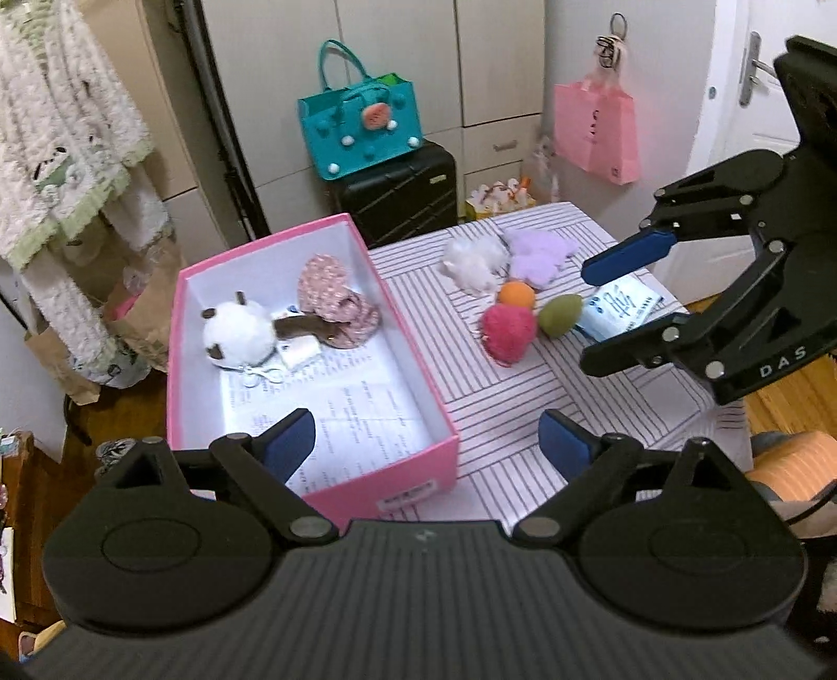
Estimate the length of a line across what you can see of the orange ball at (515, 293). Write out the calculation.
Real span: about 4.1 cm
Opposite edges: (501, 290), (536, 298)
Span in the image = sqrt((536 - 501)^2 + (298 - 290)^2) = 36 px
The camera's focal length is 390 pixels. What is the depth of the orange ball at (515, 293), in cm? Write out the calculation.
Depth = focal length * real span / span in the image = 390 * 4.1 / 36 = 44.4 cm
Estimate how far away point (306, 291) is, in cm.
38.9
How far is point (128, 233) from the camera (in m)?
0.901
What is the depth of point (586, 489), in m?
0.072
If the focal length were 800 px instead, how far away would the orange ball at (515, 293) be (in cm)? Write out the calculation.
Depth = focal length * real span / span in the image = 800 * 4.1 / 36 = 91.1 cm
